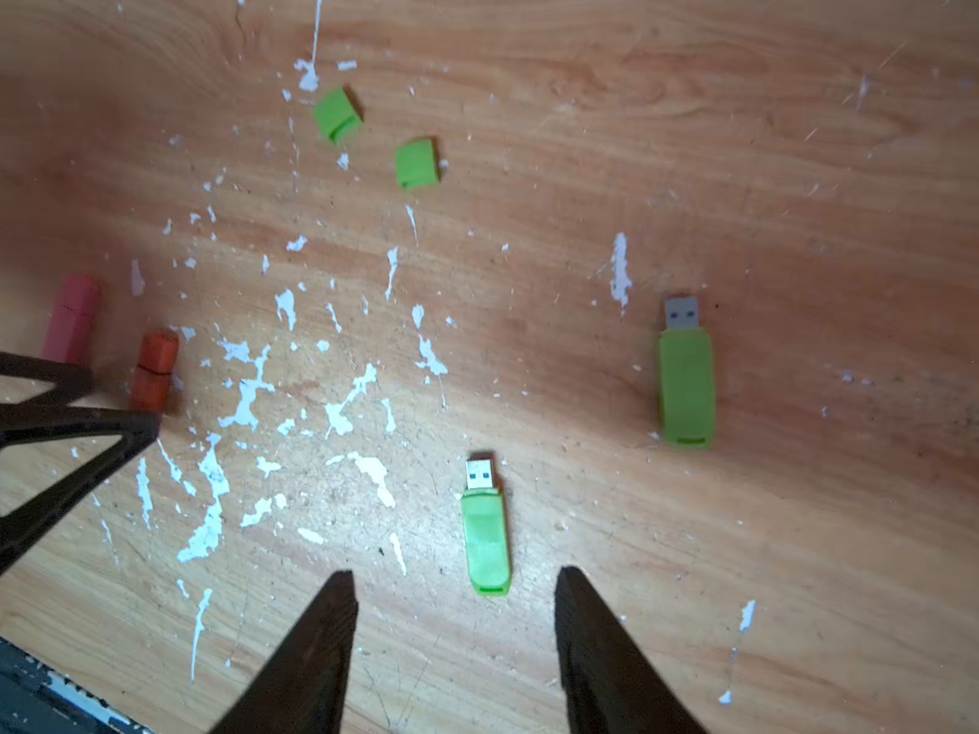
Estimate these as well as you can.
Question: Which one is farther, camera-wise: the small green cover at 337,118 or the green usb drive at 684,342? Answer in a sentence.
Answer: The small green cover is further away.

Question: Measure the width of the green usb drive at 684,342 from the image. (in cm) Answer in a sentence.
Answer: I'd put it at 2.0 centimeters.

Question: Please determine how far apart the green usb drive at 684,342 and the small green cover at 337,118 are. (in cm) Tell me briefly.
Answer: Close to 18.1 centimeters.

